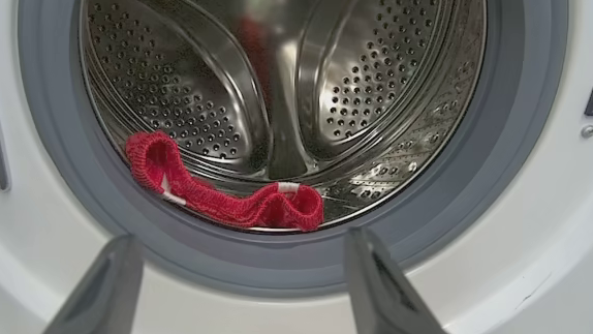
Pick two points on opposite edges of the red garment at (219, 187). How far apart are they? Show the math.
Physical size ≈ 15.9 cm
Endpoints: (126, 153), (320, 225)
Size in the image = sqrt((320 - 126)^2 + (225 - 153)^2) = 207 px
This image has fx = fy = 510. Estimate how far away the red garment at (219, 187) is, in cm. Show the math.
Distance from the camera = focal length * physical size / size in the image = 510 * 15.9 / 207 = 39.2 cm
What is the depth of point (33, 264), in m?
0.336
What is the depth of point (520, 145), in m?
0.318
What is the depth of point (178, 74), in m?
0.591
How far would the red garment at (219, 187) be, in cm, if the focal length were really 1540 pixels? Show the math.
Distance from the camera = focal length * physical size / size in the image = 1540 * 15.9 / 207 = 118.3 cm
